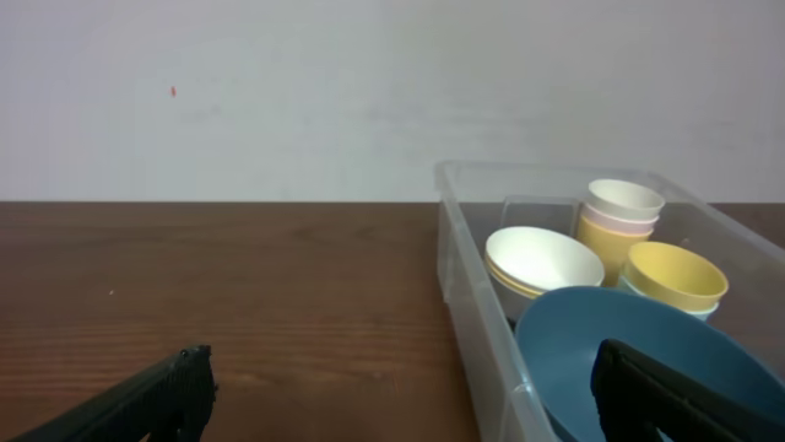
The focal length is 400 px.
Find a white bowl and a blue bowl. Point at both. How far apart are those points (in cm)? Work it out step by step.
White bowl: at (546, 262), depth ≈ 43.0 cm
Blue bowl: at (577, 317), depth ≈ 32.2 cm
Difference in the image plane ≈ 3.8 cm
Depth difference = 43.0 - 32.2 = 10.8 cm
Total distance = sqrt(difference in the image plane^2 + depth difference^2) = sqrt(3.8^2 + 10.8^2) = 11.4 cm
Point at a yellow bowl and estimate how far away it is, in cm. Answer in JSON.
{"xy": [671, 274], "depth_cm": 34.6}
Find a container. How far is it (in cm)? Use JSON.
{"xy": [497, 195], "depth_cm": 47.1}
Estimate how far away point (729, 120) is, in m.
0.66
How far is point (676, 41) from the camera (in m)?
0.59
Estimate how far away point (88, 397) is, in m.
0.31
